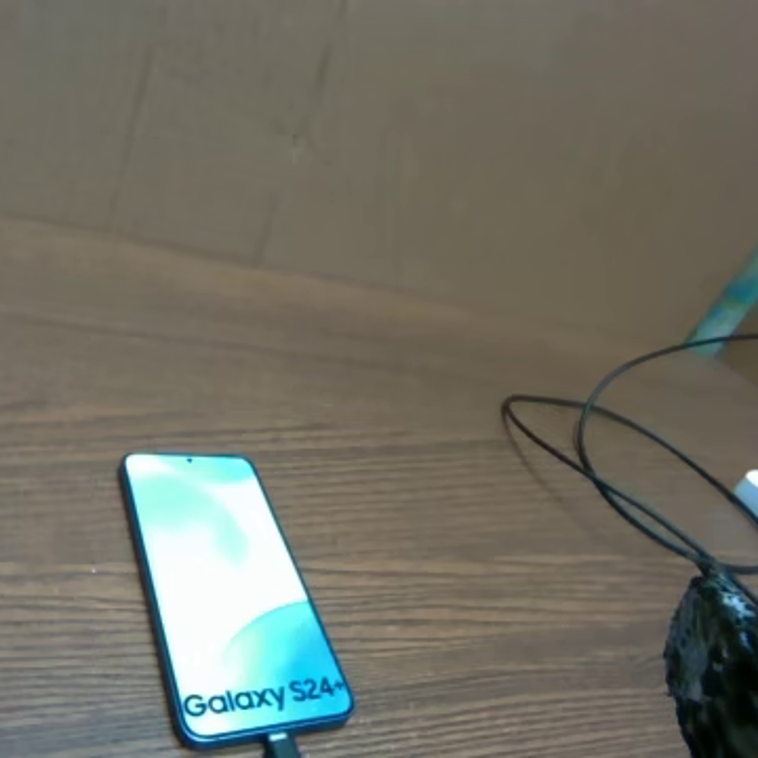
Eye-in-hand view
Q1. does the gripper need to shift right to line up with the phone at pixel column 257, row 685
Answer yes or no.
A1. no

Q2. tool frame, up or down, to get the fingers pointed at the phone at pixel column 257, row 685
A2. down

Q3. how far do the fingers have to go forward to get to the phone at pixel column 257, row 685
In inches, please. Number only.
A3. 5

